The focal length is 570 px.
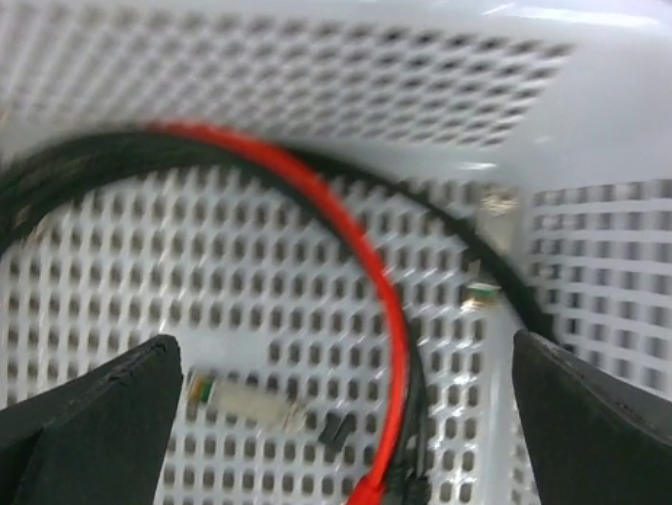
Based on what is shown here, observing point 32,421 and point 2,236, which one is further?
point 2,236

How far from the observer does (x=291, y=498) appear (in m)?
0.267

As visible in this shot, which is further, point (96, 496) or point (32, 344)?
point (32, 344)

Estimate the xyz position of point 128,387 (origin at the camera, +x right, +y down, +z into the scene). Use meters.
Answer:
(-0.042, 0.027, 0.114)

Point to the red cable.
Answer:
(370, 265)

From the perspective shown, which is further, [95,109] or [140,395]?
[95,109]

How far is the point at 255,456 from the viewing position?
269 mm

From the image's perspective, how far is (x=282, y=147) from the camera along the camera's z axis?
0.254 metres

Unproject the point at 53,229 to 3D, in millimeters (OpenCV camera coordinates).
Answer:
(-132, -11, 266)

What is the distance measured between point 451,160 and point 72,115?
166mm

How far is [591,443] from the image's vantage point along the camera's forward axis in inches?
3.87

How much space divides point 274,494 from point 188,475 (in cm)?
4.2

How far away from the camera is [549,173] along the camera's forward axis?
244mm

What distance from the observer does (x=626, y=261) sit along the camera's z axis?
0.196 meters

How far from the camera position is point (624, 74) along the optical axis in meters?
0.177

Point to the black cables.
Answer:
[86, 171]

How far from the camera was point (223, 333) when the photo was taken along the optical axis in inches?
10.53

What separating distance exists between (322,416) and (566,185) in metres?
0.150

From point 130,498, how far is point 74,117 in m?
0.181
